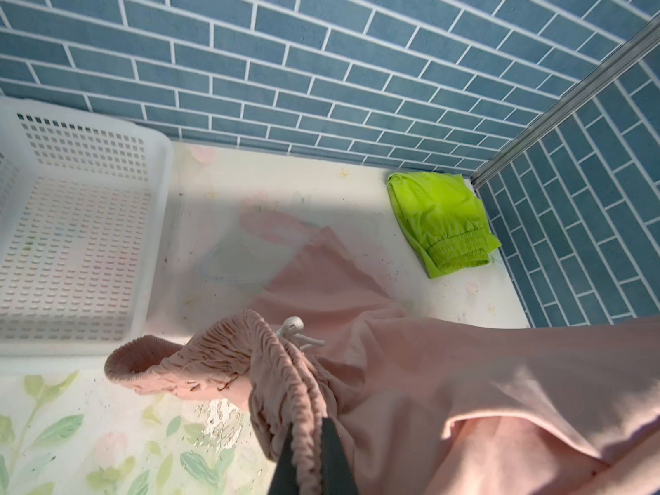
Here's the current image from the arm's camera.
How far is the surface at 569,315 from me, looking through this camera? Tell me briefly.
The surface at 569,315 sits about 74.0 centimetres away.
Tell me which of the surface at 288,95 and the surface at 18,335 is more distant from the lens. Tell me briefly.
The surface at 288,95 is the more distant one.
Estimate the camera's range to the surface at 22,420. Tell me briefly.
It's about 31.1 centimetres away.
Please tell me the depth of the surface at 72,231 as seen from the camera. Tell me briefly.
Roughly 42.4 centimetres.
